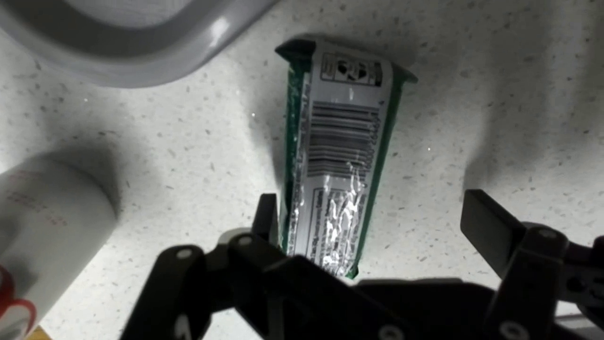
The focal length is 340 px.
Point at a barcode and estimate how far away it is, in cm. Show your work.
Location: (345, 124)
Opposite edges: (309, 138), (375, 144)
Span in the image = √((375 − 309)² + (144 − 138)²) = 66 px
True span ≈ 2.6 cm
Distance from the camera = focal length × true span / span in the image = 340 × 2.6 / 66 = 13.4 cm
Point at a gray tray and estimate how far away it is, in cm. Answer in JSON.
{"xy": [124, 43], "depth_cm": 13.5}
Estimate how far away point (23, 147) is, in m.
0.171
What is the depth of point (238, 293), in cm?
11.2
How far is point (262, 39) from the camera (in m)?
0.141
